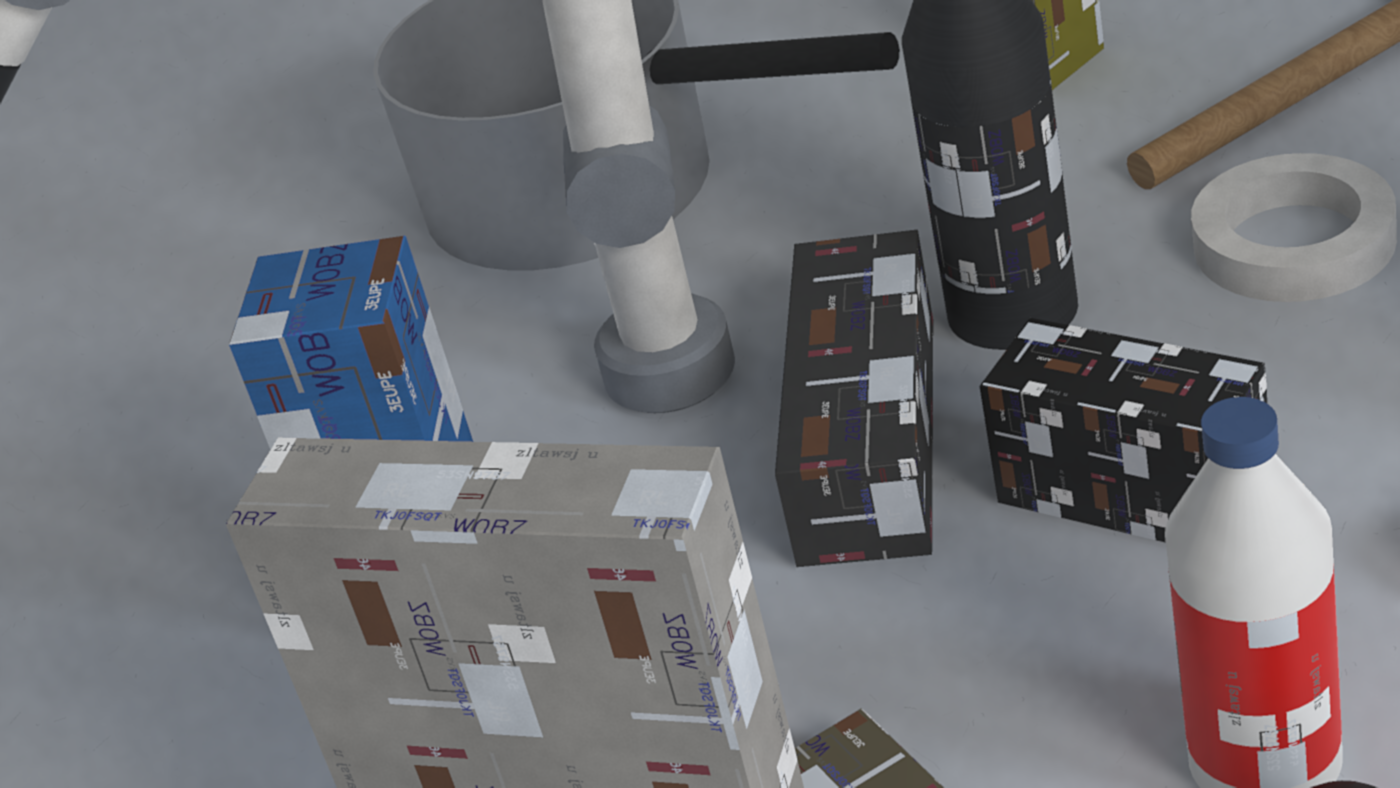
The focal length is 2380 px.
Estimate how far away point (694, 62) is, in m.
1.446
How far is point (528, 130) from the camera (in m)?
1.447
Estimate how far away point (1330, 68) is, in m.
1.485
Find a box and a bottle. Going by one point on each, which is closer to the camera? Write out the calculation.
Box: pixel (1104, 423), depth ≈ 117.4 cm
Bottle: pixel (1254, 612), depth ≈ 98.2 cm
Comparison: 98.2 < 117.4
Answer: bottle
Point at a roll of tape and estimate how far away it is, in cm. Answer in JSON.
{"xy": [1302, 263], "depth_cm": 132.4}
